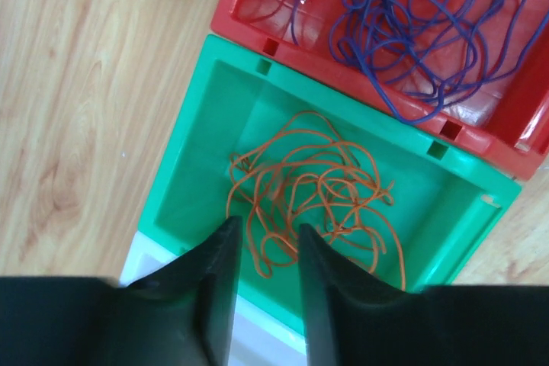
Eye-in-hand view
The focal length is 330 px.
If the camera swivels sideways, in which direction, left or right, is the red bin located at [544, 99] lost before it is ever centred?
Answer: left
Taking x to grow rightward, would the offset dx = x_object - x_centre for the green bin located at [170, 183] be positive or negative?
Answer: negative
